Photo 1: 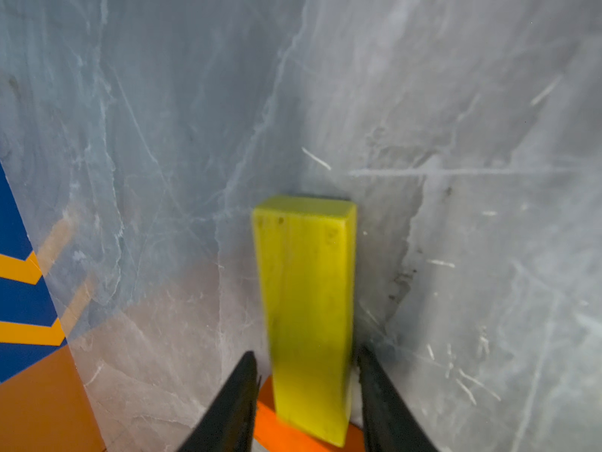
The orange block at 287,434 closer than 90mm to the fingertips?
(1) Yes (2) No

1

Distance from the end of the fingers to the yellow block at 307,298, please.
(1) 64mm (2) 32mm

2

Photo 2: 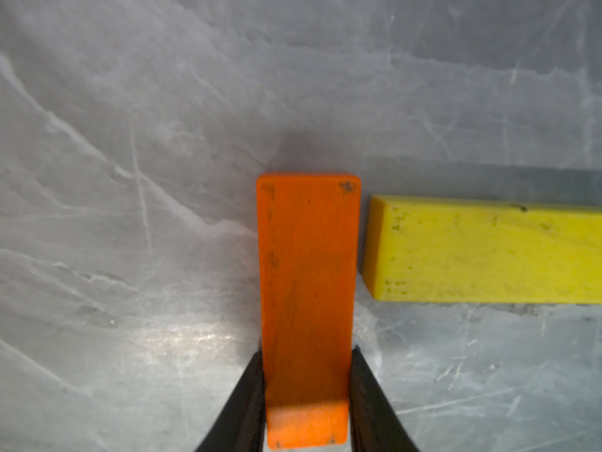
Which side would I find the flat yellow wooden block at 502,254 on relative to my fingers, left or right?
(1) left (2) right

2

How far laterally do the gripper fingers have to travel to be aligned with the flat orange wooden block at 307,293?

1mm left

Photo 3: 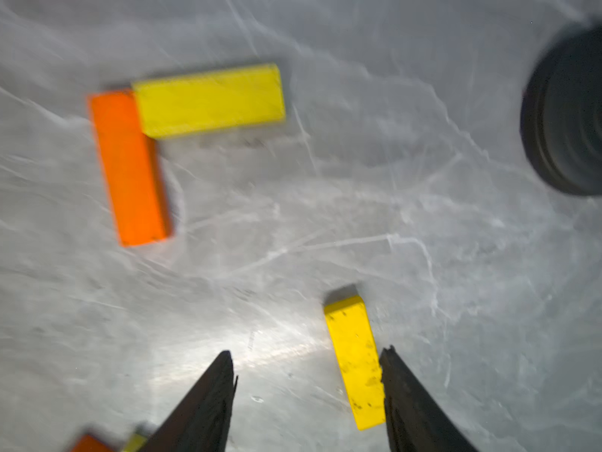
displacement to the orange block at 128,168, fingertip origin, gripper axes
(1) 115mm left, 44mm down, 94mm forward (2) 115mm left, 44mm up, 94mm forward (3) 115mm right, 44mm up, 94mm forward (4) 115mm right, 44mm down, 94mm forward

2

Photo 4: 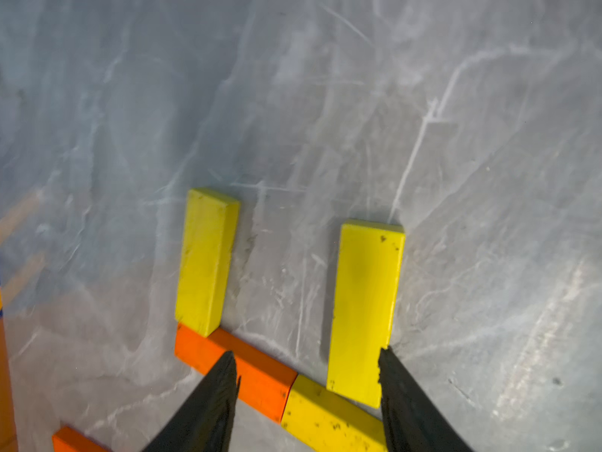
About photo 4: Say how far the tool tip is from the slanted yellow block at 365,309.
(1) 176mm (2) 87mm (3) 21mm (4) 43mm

4

